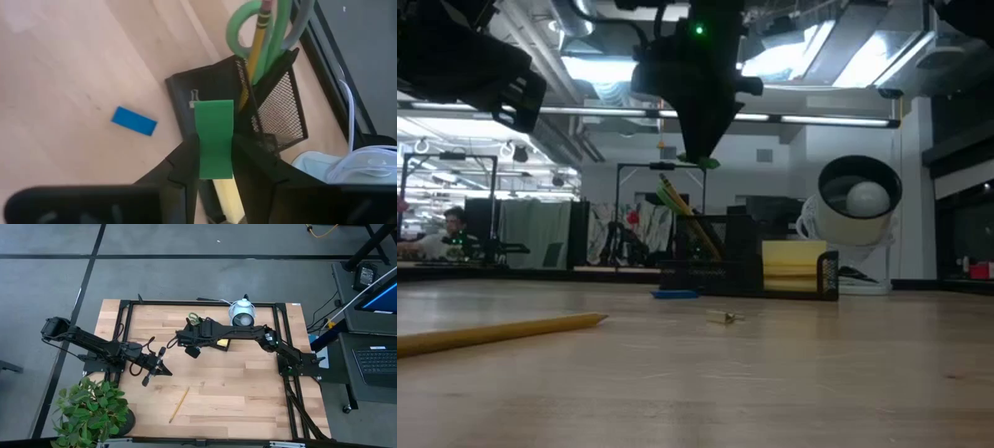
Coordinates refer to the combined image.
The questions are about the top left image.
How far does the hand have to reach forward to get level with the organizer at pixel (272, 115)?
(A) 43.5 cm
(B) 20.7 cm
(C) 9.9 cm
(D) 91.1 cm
(C) 9.9 cm
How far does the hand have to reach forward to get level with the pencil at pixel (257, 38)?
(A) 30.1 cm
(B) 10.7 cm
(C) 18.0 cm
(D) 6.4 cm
(D) 6.4 cm
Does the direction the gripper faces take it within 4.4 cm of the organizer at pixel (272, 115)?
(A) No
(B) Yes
(A) No
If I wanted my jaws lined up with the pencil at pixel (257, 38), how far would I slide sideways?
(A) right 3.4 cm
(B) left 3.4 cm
(A) right 3.4 cm
